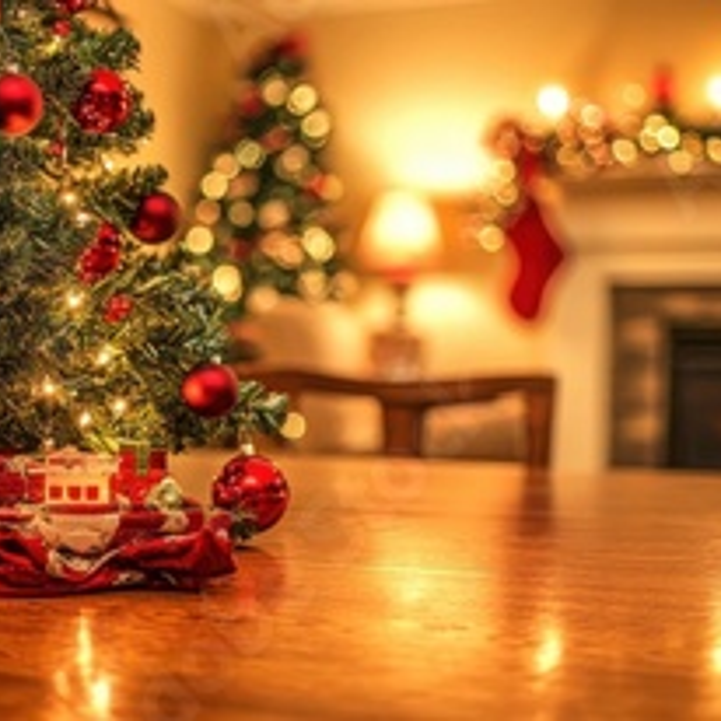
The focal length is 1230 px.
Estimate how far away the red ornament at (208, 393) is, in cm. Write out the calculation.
Edges: (178, 390), (238, 390)
Real size ≈ 4.3 cm
Size in pixels = 238 − 178 = 60 px
Depth = focal length × real size / size in pixels = 1230 × 4.3 / 60 = 88.2 cm
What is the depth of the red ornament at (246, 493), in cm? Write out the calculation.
Edges: (231, 529), (287, 478)
Real size ≈ 5.5 cm
Size in pixels = √((287 − 231)² + (529 − 478)²) = 76 px
Depth = focal length × real size / size in pixels = 1230 × 5.5 / 76 = 89.0 cm
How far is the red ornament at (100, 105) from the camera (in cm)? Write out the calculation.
Edges: (103, 68), (103, 134)
Real size ≈ 4.6 cm
Size in pixels = 134 − 68 = 66 px
Depth = focal length × real size / size in pixels = 1230 × 4.6 / 66 = 85.7 cm
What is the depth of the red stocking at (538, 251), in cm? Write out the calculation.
Edges: (530, 197), (533, 320)
Real size ≈ 39.9 cm
Size in pixels = √((533 − 530)² + (320 − 197)²) = 123 px
Depth = focal length × real size / size in pixels = 1230 × 39.9 / 123 = 399.0 cm
